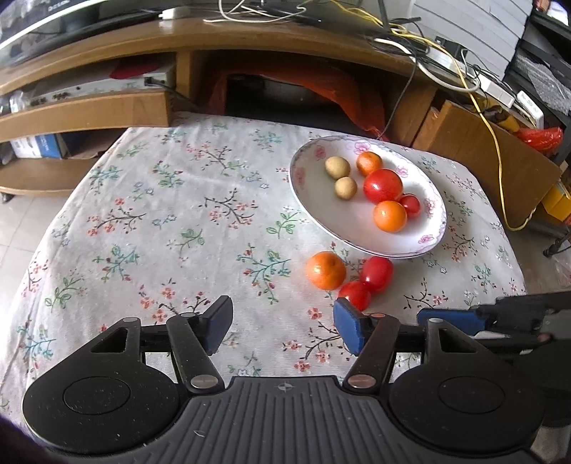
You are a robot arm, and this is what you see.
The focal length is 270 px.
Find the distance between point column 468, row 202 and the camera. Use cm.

Roughly 33.3cm

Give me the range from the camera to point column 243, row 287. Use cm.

Roughly 21.7cm

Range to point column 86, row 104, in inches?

Roughly 11.2in

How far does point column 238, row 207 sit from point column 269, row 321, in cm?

Roughly 12.1cm

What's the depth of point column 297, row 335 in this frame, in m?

Roughly 0.201m

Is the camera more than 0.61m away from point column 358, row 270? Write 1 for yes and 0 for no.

0

